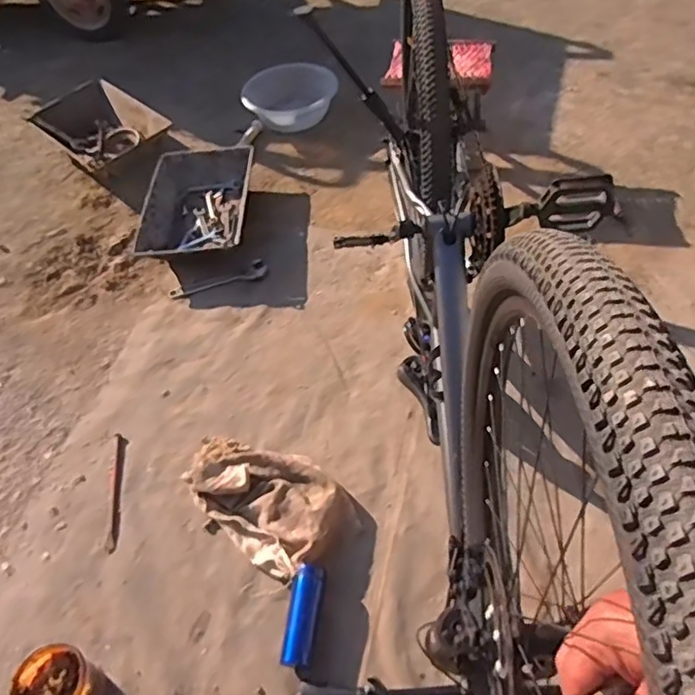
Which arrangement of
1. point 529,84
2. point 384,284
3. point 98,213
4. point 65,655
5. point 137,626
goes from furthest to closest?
1. point 529,84
2. point 98,213
3. point 384,284
4. point 137,626
5. point 65,655

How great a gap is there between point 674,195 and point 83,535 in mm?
1835

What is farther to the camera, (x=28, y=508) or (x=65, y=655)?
(x=28, y=508)

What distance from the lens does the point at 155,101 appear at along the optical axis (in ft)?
8.530

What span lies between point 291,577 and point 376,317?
722 mm

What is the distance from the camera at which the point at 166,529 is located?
130.9 cm

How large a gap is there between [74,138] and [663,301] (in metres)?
1.939

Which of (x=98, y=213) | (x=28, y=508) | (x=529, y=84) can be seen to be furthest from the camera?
(x=529, y=84)

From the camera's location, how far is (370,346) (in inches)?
62.29

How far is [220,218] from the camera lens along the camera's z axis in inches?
73.41

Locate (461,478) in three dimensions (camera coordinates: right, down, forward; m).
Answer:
(0.152, 0.174, 0.806)

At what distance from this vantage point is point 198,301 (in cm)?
172.2

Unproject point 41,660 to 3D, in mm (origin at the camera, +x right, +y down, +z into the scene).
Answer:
(-530, 542, 1047)

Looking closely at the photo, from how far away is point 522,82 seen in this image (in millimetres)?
2180

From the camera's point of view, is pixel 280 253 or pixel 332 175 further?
pixel 332 175

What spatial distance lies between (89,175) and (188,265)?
57.5 cm

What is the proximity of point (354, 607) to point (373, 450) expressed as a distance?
0.341 m

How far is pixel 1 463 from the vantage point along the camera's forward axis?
142.8 cm

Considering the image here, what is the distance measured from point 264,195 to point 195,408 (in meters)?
0.788

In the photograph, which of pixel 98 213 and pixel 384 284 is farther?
pixel 98 213

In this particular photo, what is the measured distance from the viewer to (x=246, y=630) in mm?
1171

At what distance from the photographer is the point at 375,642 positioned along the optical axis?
3.705 ft

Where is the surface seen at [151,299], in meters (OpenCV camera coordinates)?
(-0.555, -0.134, 1.710)
